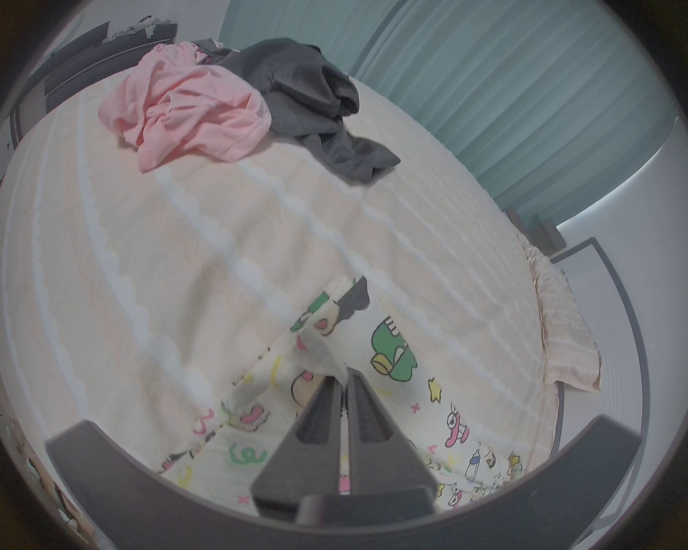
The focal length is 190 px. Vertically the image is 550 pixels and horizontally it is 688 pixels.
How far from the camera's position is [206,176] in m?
0.137

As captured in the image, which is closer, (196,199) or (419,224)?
(196,199)

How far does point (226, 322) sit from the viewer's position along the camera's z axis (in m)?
0.103

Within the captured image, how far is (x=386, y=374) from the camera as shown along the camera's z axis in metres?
0.120

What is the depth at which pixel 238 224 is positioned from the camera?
0.437 ft

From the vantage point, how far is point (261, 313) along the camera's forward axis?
11.6 cm

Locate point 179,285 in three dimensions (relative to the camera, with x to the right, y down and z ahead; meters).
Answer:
(-0.107, 0.007, 0.097)

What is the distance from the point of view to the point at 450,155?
2.361 feet

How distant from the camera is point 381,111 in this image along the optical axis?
0.513 metres

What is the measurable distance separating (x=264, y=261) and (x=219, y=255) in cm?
3.4

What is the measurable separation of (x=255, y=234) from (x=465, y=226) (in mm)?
403

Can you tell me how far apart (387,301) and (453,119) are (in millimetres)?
1331

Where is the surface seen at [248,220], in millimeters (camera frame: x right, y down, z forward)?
(-77, -44, 139)

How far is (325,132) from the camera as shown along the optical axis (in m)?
0.216

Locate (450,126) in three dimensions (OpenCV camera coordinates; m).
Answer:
(0.661, -0.923, 0.858)

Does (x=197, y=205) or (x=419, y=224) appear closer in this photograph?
(x=197, y=205)

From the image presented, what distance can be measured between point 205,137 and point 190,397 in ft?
0.713

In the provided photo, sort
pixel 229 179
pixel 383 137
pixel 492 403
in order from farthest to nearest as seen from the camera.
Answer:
pixel 383 137 > pixel 492 403 > pixel 229 179

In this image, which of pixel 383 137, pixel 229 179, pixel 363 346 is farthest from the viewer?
pixel 383 137

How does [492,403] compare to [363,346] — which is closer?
[363,346]

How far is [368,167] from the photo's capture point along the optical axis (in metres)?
0.203

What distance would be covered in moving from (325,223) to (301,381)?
134 millimetres

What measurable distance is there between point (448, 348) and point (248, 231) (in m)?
0.228
